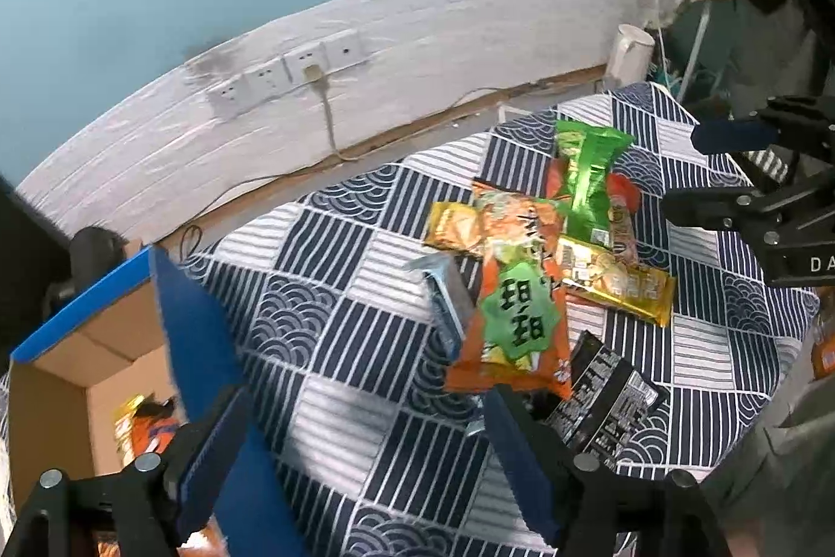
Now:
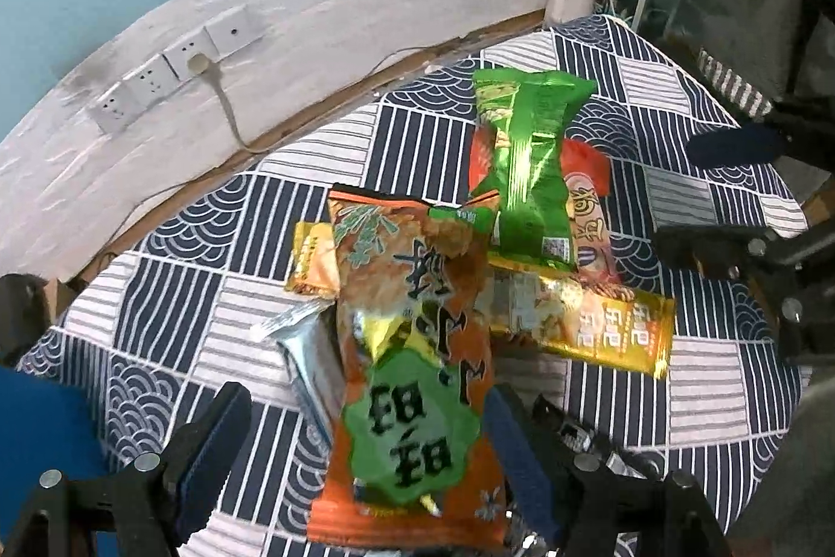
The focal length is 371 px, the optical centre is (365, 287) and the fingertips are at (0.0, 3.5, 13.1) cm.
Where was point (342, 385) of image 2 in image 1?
[466, 301]
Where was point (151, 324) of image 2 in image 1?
[313, 255]
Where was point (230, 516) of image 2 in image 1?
[369, 393]
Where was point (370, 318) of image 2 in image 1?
[505, 245]
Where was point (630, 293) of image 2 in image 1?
[644, 266]
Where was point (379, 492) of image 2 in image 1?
[500, 350]
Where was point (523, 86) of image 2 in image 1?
[588, 135]
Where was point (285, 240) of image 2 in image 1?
[422, 213]
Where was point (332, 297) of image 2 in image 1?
[462, 249]
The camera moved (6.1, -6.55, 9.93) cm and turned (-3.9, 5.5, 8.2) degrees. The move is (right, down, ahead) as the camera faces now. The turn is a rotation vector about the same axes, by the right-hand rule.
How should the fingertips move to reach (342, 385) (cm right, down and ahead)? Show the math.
Same point in image 1: (466, 301)
Lens distortion: small
Corrected for the turn = (466, 301) rotated by (3.9, -5.5, -8.2) degrees = (428, 264)
Disparity in y = 264 - 385 = -121 px
Pixels from centre = 264 - 287 = -23 px
Depth = (focal length · move down - pixels from centre · move ahead) / disparity = (371 · (-6.55) - (-23) · 9.93) / (-121) = (-2430.05 - (-228.39)) / (-121) = -2201.66 / (-121) = 18.2 cm
Right of the camera = (x - centre x) · depth / focal length = (342 - 365) · 18.2 / 371 = -1.1 cm
Down from the camera = (y - centre y) · depth / focal length = (385 - 287) · 18.2 / 371 = 4.8 cm
From the fingertips = (right, down, depth) - fingertips = (-1.1, 4.8, 18.2) - (0.0, 3.5, 13.1) = (-1.1, 1.3, 5.1) cm
Between the fingers? no
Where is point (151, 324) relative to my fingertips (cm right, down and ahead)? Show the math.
Same point in image 1: (313, 255)
Lens distortion: too large to triangulate
Estimated depth ≈ 21.6 cm
Right of the camera ≈ -14.2 cm
Down from the camera ≈ 2.5 cm
From the fingertips = (right, down, depth) - fingertips = (-14.2, 2.5, 21.6) - (0.0, 3.5, 13.1) = (-14.2, -1.0, 8.5) cm
Between the fingers? no
